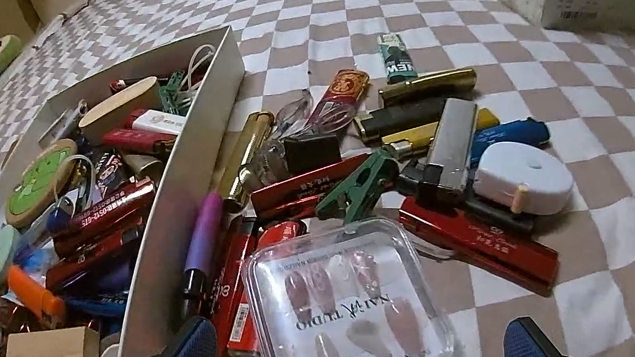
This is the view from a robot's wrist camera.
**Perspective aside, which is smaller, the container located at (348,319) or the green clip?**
the green clip

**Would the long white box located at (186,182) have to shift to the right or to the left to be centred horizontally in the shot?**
right

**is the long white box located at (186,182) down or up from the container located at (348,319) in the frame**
up

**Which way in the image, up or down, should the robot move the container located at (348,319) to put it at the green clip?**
up

